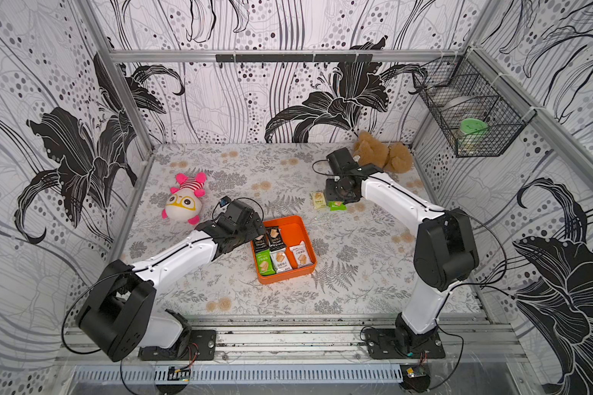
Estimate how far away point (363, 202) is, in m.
1.045
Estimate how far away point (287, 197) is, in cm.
107.0
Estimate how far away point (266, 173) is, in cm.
114.3
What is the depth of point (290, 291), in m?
0.846
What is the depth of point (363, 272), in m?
0.877
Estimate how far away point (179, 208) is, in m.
0.947
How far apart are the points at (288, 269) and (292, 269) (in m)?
0.012
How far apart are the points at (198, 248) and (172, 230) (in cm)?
45.5
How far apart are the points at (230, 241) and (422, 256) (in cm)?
39.0
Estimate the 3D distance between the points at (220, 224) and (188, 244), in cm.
14.0
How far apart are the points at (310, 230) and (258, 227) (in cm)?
23.9
